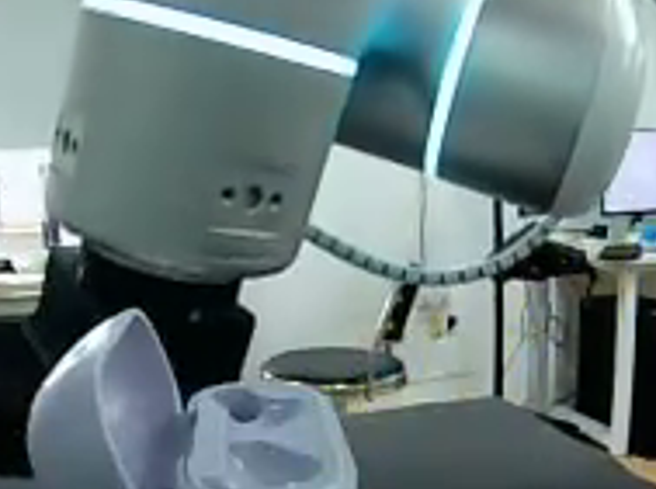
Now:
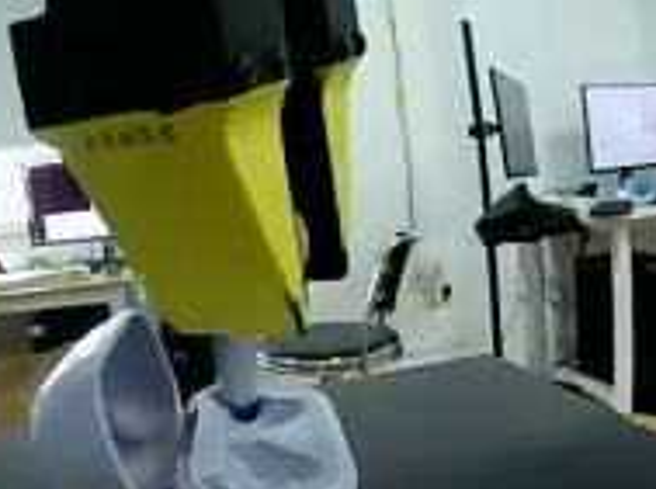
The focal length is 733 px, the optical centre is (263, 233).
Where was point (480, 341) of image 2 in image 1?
[482, 375]
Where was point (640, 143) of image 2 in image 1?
[652, 188]
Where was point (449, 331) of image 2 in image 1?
[452, 361]
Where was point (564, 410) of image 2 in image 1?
[567, 455]
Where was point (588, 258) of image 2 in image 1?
[594, 299]
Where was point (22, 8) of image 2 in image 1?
[51, 12]
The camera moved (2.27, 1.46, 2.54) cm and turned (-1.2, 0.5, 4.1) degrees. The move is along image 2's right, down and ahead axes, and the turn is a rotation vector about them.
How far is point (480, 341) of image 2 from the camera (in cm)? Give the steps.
In image 1: (482, 375)
Lens distortion: too large to triangulate
Depth ≈ 307.6 cm
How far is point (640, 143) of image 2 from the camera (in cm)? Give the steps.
In image 1: (652, 188)
Lens distortion: too large to triangulate
Depth ≈ 259.4 cm
